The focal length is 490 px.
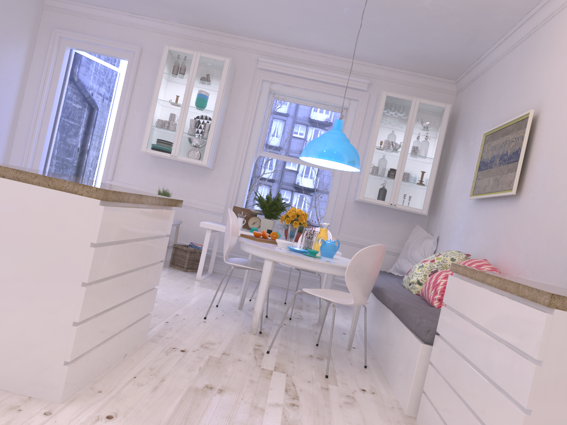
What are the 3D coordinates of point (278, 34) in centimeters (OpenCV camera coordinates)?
(-6, -209, 574)

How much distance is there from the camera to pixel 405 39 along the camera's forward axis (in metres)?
5.09

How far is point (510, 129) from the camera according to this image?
386 centimetres

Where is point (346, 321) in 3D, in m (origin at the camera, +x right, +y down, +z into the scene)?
(0.62, 1.07, 4.81)

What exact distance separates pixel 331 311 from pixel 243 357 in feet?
7.58

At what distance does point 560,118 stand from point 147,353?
9.69 ft

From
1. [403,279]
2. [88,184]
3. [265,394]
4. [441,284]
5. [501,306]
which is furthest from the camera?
[403,279]

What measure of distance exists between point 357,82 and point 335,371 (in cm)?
394

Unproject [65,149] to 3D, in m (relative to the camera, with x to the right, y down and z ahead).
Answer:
(-2.98, -0.87, 6.71)

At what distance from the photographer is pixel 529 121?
354 cm

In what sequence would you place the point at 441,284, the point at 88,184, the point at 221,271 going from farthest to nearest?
the point at 221,271 → the point at 441,284 → the point at 88,184

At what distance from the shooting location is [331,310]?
5.21m

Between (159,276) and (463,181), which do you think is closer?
(159,276)

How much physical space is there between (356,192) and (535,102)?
8.31 feet

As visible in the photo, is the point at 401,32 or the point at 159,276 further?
the point at 401,32

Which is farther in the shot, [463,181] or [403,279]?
[463,181]

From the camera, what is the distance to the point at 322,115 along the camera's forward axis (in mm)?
6266

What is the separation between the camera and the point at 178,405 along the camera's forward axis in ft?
6.88

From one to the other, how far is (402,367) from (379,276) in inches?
81.7

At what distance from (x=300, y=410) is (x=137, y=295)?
1.03 metres

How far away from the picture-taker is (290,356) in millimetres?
3193

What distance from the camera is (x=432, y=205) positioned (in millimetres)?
6034

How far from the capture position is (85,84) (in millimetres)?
6790
